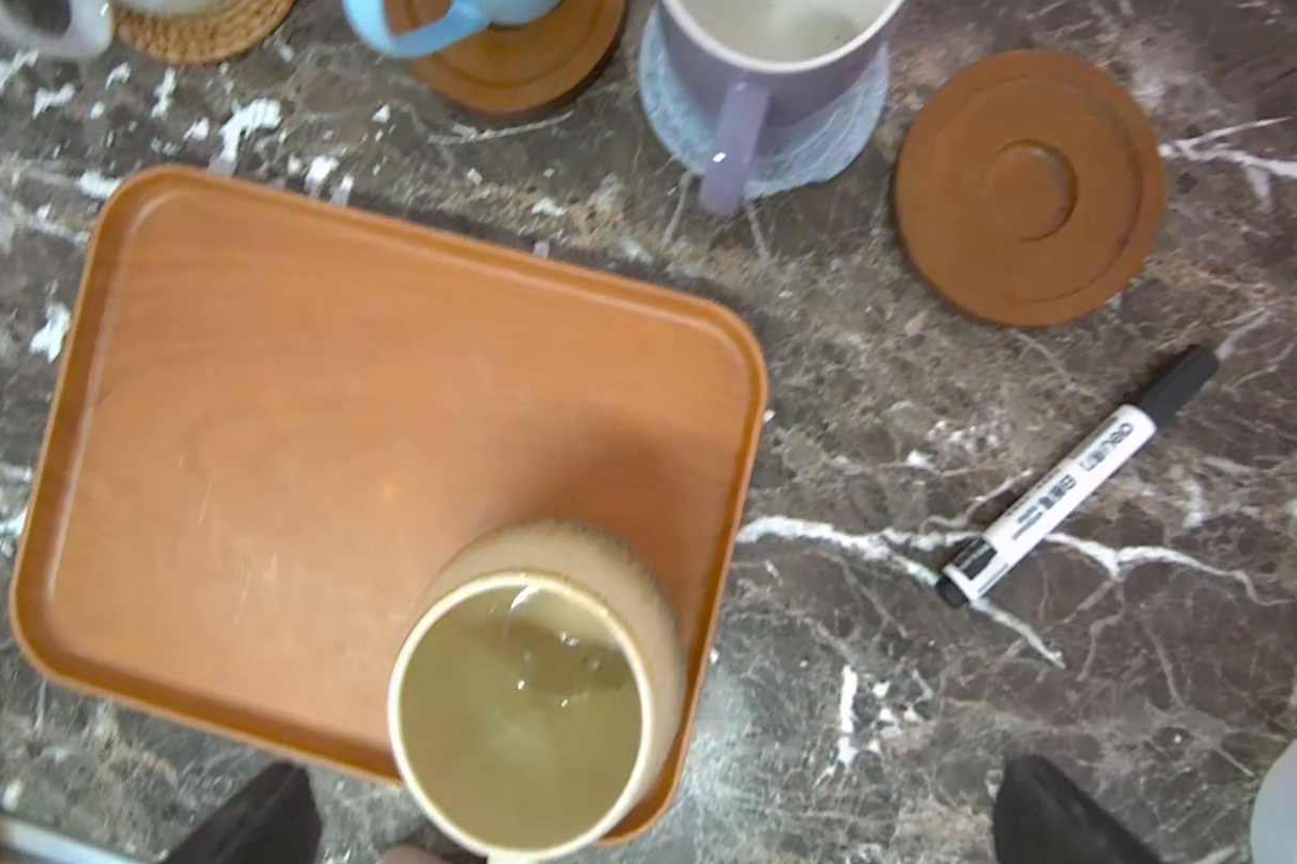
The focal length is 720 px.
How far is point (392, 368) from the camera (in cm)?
32.2
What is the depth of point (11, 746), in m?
0.331
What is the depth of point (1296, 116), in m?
0.306
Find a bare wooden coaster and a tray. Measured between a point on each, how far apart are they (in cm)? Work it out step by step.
Bare wooden coaster: at (1029, 188), depth: about 30.4 cm
Tray: at (298, 416), depth: about 32.4 cm
Offset in the image plane: about 33.3 cm
Depth offset = 32.4 - 30.4 = 2.0 cm
Total distance = sqrt(offset in the image plane^2 + depth offset^2) = sqrt(33.3^2 + 2.0^2) = 33.4 cm
